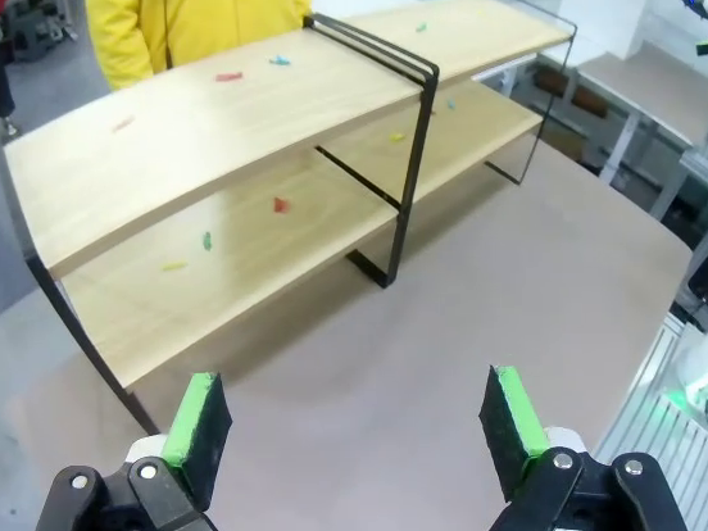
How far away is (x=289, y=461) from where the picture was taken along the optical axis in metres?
0.54

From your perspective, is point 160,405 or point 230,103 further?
point 160,405

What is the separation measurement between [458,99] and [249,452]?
2.192 ft

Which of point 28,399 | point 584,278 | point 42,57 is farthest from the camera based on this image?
point 42,57

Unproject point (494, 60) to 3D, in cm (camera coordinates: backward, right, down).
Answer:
(-51.7, 17.2, -25.4)

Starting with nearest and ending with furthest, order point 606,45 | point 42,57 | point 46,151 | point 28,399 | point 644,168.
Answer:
point 46,151, point 28,399, point 606,45, point 644,168, point 42,57

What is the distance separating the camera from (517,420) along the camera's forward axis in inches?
4.27

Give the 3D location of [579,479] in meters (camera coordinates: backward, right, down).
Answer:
(-0.087, 0.050, 0.047)

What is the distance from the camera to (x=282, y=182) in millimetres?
609

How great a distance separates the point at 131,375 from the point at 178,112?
258 millimetres

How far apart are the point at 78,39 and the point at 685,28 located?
4.51 meters

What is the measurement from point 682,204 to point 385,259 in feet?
7.04

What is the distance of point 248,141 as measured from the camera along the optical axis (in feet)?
1.24

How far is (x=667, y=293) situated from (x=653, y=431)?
26.7 centimetres

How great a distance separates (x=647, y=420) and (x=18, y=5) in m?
4.60

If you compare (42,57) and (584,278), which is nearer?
(584,278)

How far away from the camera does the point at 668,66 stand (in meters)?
1.80

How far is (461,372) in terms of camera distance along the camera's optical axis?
0.63m

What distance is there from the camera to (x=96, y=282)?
47.7cm

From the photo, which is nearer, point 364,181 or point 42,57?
point 364,181

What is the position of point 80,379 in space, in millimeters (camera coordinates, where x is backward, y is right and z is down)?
(-571, -393, 160)

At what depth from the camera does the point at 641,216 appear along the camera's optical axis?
0.88 metres

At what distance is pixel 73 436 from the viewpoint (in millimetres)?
519
